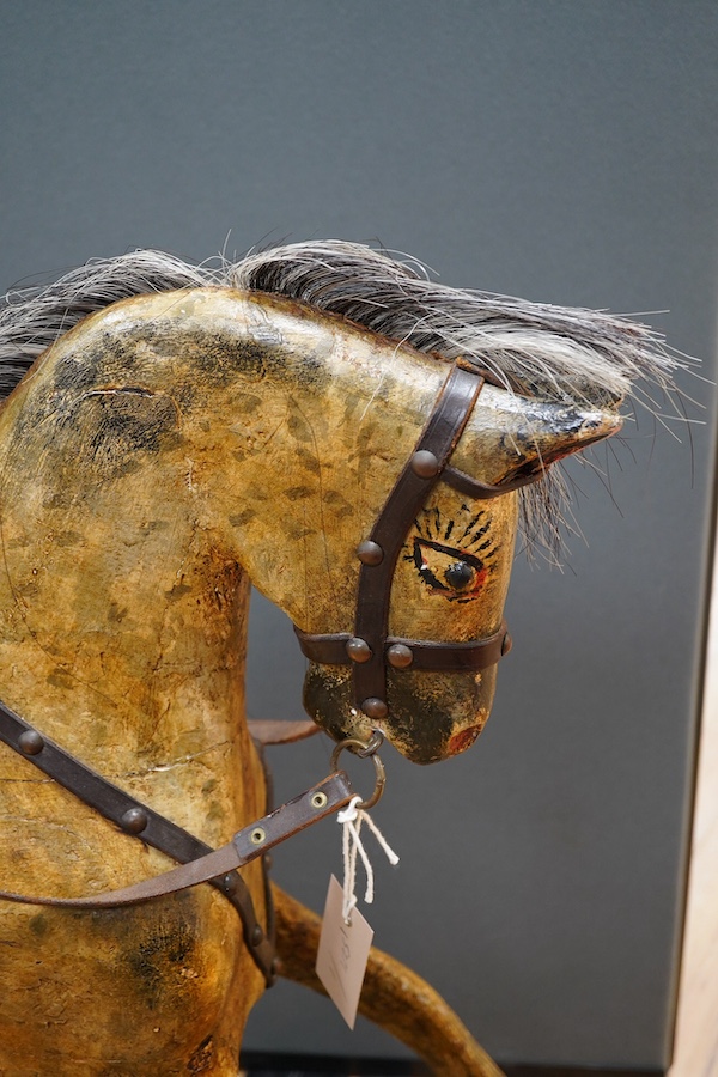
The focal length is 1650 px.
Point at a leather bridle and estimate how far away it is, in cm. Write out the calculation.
Location: (384, 559)
Edge pixels: (366, 713), (467, 369)
Size in pixels = √((467 - 366)² + (713 - 369)²) = 359 px
Physical size ≈ 17.1 cm
Depth = focal length × physical size / size in pixels = 1650 × 17.1 / 359 = 78.6 cm
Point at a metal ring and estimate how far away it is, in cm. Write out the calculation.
Location: (373, 758)
Edge pixels: (350, 737), (379, 799)
Size in pixels = √((379 - 350)² + (799 - 737)²) = 68 px
Physical size ≈ 3.4 cm
Depth = focal length × physical size / size in pixels = 1650 × 3.4 / 68 = 82.5 cm
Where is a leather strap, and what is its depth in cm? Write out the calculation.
Location: (403, 521)
Edge pixels: (356, 703), (458, 367)
Size in pixels = √((458 - 356)² + (703 - 367)²) = 351 px
Physical size ≈ 16.4 cm
Depth = focal length × physical size / size in pixels = 1650 × 16.4 / 351 = 77.1 cm
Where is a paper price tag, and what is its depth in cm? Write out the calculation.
Location: (342, 954)
Edge pixels: (333, 876), (350, 1027)
Size in pixels = √((350 - 333)² + (1027 - 876)²) = 152 px
Physical size ≈ 8.2 cm
Depth = focal length × physical size / size in pixels = 1650 × 8.2 / 152 = 89.0 cm
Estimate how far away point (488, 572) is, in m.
0.79
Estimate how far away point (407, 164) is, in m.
1.09
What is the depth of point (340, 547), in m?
0.79
